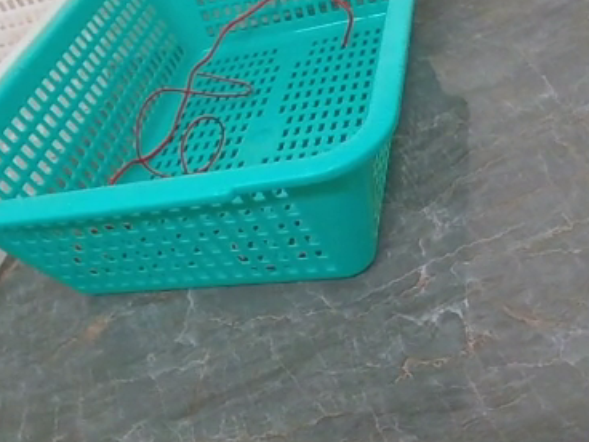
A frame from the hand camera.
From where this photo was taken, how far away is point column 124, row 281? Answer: 363 millimetres
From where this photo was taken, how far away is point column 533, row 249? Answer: 310 millimetres
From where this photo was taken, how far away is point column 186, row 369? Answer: 327 millimetres
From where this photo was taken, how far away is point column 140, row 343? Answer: 352 millimetres
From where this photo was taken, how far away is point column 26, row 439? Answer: 329 millimetres
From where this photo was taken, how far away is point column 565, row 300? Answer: 282 millimetres
